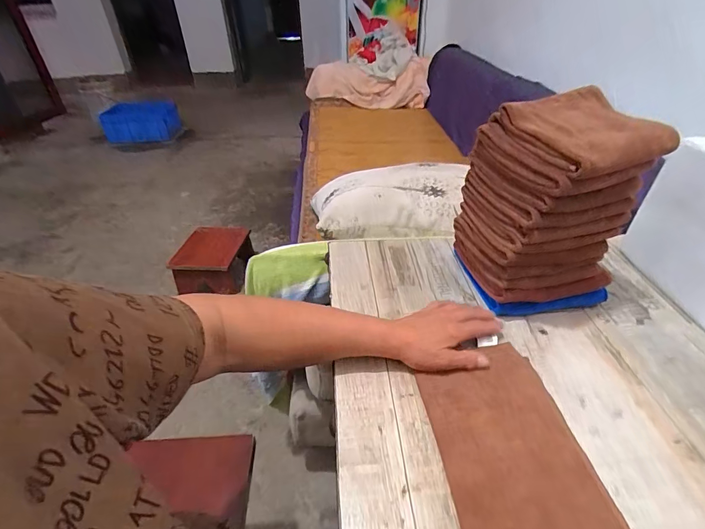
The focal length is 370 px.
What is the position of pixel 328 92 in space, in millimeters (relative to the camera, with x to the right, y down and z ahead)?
(-133, -967, 2076)

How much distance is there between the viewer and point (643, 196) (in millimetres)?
604

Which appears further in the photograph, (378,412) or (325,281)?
(325,281)

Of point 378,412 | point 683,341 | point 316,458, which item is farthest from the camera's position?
point 316,458

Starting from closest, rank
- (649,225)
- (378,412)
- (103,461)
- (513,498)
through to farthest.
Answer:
(103,461)
(513,498)
(378,412)
(649,225)

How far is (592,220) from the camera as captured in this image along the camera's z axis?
0.438 metres

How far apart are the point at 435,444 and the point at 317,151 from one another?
1418 mm

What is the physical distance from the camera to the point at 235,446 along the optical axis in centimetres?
62.8

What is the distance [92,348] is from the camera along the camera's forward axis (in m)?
0.233

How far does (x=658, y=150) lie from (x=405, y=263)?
344mm

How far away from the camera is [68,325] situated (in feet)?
0.734

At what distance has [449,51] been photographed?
1919mm

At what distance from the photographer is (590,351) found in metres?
0.477

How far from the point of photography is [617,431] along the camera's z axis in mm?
386

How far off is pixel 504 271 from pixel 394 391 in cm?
20.4

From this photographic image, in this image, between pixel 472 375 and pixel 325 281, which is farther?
pixel 325 281

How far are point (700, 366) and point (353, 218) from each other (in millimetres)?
547

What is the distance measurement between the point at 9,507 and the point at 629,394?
54.2 centimetres

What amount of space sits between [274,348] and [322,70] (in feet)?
6.767

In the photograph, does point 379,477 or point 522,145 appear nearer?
point 379,477

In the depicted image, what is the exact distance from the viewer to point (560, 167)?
1.259 ft

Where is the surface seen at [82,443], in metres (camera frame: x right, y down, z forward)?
(-0.145, 0.096, 0.198)

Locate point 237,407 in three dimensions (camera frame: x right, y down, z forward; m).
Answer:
(-0.358, 0.444, 1.152)
